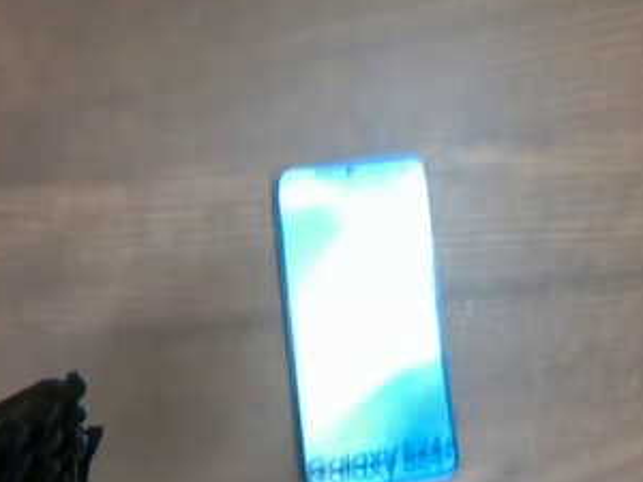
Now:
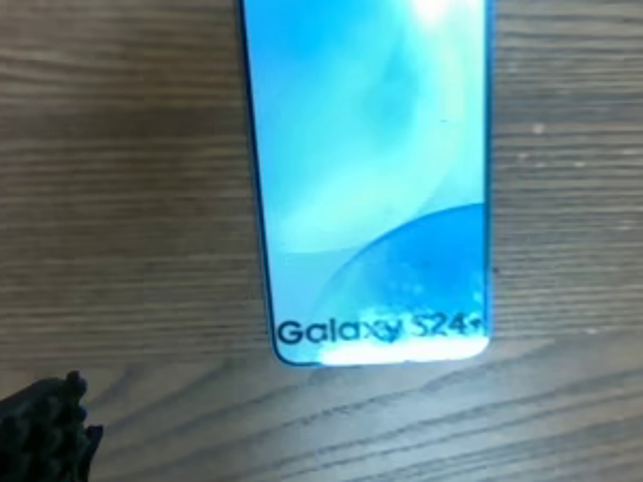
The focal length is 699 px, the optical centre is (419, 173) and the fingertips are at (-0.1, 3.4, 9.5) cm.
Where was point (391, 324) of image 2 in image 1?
[389, 452]
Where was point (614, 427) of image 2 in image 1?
out of view
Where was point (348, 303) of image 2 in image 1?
[357, 442]
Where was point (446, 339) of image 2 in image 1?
[429, 461]
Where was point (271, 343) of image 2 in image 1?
out of view
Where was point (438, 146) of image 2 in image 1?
[409, 324]
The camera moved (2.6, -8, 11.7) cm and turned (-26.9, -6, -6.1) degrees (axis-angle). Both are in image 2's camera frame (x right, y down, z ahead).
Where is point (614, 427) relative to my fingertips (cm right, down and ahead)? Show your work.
Match in image 1: out of view, so can't triangulate
Estimated depth ≈ 27.1 cm
Right of the camera = (x - centre x) * depth / focal length = (614 - 419) * 27.1 / 699 = 7.6 cm
Down from the camera = (y - centre y) * depth / focal length = (427 - 173) * 27.1 / 699 = 9.8 cm
From the fingertips = (right, down, depth) - fingertips = (7.6, 9.8, 27.1) - (-0.1, 3.4, 9.5) = (7.7, 6.4, 17.6) cm
Would closing now pinch that exact spot? no
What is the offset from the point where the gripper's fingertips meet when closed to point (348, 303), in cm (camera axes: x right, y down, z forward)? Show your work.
Match in image 1: (357, 442)
Lens distortion: small
Without the rotation = (357, 442) rotated by (26.9, 6, 6.1) degrees = (424, 98)
Parallax in y = 98 - 303 = -205 px
Pixels from centre = 98 - 173 = -75 px
Depth = (focal length * move down - pixels from centre * move ahead) / parallax = (699 * (-8) - (-75) * 11.7) / (-205) = (-5592 - (-877.5)) / (-205) = -4714.5 / (-205) = 23.0 cm
Right of the camera = (x - centre x) * depth / focal length = (348 - 419) * 23.0 / 699 = -2.3 cm
Down from the camera = (y - centre y) * depth / focal length = (303 - 173) * 23.0 / 699 = 4.3 cm
From the fingertips = (right, down, depth) - fingertips = (-2.3, 4.3, 23.0) - (-0.1, 3.4, 9.5) = (-2.2, 0.9, 13.5) cm
Would closing now pinch that exact spot? no
